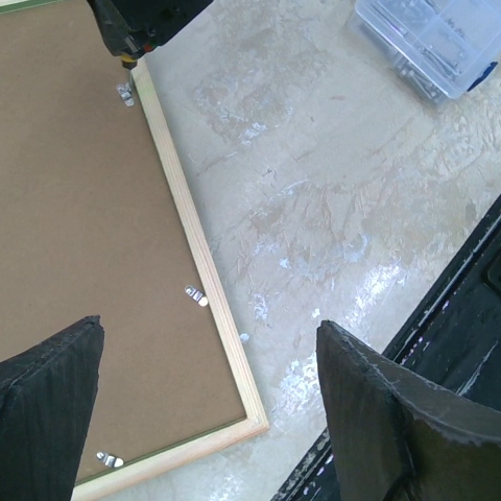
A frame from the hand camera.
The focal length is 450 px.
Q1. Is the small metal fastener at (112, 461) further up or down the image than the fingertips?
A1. down

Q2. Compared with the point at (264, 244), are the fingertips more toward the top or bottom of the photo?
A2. bottom

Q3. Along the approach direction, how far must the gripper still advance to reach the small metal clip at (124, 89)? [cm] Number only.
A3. 30

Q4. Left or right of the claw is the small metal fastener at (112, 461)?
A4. left

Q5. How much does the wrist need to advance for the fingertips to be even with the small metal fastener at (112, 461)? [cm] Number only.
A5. 3

